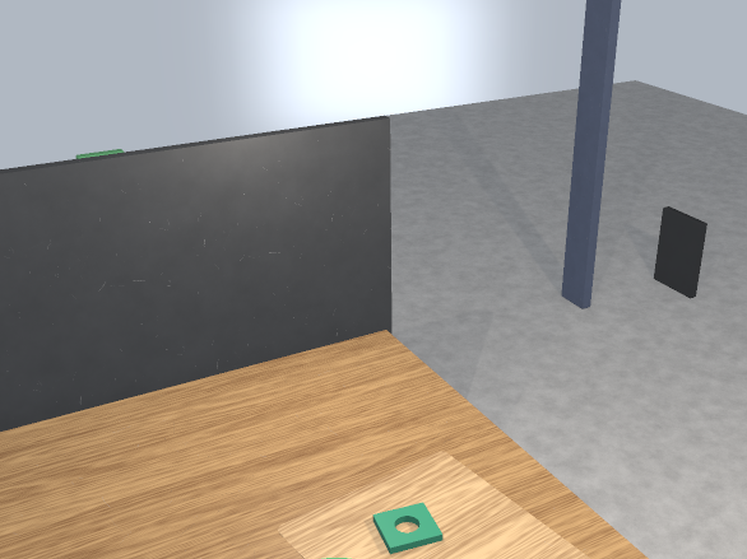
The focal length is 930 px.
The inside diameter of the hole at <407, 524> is 34 mm.
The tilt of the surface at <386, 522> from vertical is 89 deg.
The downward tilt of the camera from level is 25 deg.
